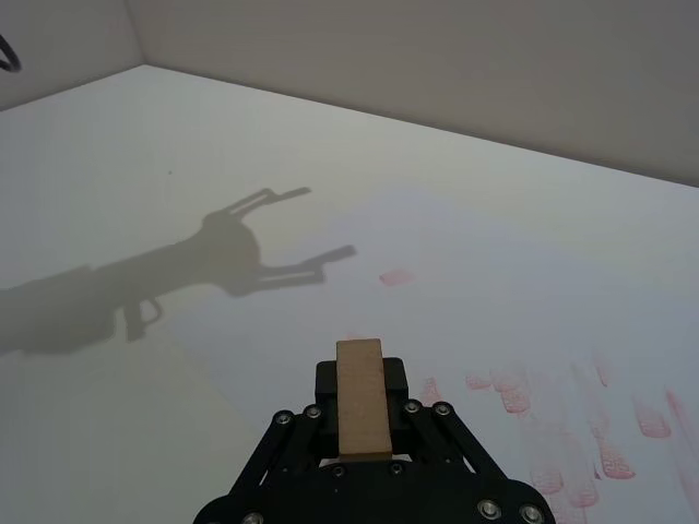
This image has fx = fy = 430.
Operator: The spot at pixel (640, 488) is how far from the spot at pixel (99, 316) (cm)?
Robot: About 29.0 centimetres, straight-line.
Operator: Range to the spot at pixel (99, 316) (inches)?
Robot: Approximately 10.4 inches.
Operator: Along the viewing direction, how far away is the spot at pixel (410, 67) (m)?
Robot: That's 0.417 metres.
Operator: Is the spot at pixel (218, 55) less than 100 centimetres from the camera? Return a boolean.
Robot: True
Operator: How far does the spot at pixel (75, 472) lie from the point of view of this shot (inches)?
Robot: Estimated at 7.4 inches.
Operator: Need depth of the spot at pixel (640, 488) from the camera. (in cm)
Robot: Roughly 16.7 centimetres.
